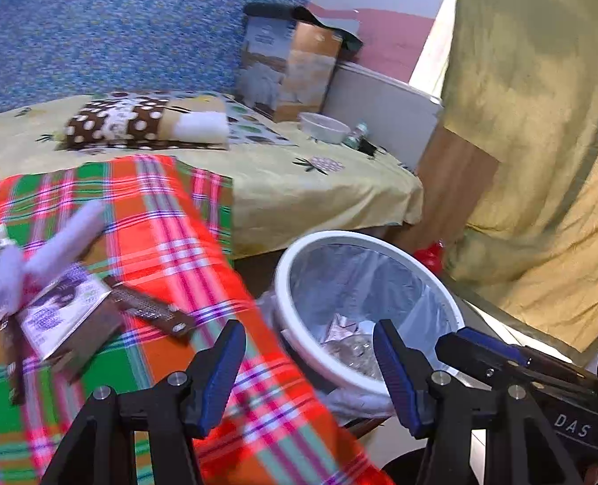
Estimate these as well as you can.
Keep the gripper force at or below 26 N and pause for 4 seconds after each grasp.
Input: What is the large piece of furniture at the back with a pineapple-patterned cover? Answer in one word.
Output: Bed
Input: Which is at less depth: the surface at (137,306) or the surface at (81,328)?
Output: the surface at (81,328)
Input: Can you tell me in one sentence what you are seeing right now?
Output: I see a room with small items on a checked cloth in front of my gripper, a lined round container beside it, and a bed and a curtain behind.
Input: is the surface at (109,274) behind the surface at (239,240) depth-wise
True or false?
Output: false
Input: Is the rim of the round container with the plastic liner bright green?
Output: No, the rim is white.
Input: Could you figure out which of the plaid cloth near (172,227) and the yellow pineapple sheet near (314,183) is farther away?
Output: The yellow pineapple sheet is farther.
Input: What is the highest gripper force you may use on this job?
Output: The highest gripper force I may use is 26 N.
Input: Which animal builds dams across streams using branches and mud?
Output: Beavers build dams across streams using branches and mud.
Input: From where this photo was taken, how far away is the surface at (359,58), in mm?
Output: 1157mm or so.
